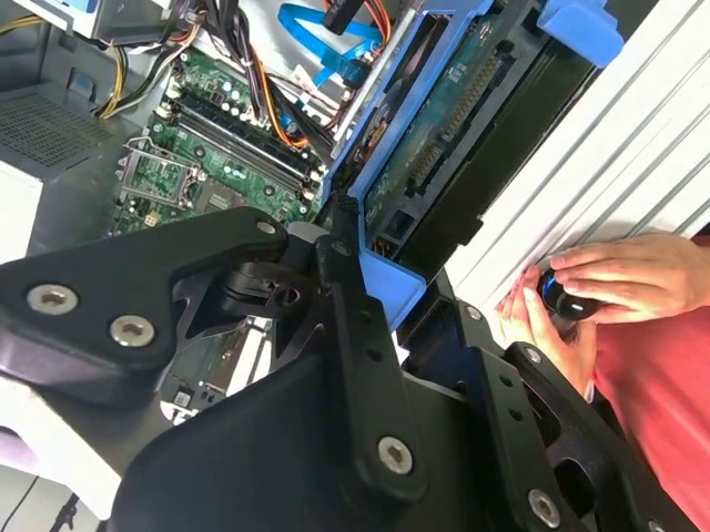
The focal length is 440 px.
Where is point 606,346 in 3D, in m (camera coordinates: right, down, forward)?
(0.355, 0.116, 0.611)

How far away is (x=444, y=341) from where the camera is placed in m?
0.120

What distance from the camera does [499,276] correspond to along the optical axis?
19.80 inches

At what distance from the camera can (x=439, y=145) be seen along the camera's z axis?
0.370ft

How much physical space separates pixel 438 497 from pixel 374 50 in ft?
1.025

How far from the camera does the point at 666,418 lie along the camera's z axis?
60.2cm

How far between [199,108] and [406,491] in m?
0.397

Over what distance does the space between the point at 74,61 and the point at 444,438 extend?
18.48 inches

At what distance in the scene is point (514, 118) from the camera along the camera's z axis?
0.341ft

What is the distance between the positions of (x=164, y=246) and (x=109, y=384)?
0.103ft

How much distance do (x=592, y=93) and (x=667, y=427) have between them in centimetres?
48.3

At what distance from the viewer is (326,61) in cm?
22.6

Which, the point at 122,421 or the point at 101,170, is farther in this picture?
the point at 101,170

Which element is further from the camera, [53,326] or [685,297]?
[685,297]

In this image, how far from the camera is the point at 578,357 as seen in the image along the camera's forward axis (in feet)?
1.612

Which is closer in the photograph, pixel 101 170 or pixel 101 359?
pixel 101 359

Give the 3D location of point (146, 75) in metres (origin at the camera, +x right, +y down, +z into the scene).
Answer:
(-0.188, -0.172, 0.398)

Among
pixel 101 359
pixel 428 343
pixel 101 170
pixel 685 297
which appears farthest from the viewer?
pixel 685 297

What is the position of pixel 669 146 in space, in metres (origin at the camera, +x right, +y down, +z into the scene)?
(0.308, -0.114, 0.423)

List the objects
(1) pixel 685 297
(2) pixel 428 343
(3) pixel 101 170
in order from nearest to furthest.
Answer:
(2) pixel 428 343
(3) pixel 101 170
(1) pixel 685 297

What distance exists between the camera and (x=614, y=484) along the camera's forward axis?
8.5 centimetres

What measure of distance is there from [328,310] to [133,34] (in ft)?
0.948

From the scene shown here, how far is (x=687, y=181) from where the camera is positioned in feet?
1.442
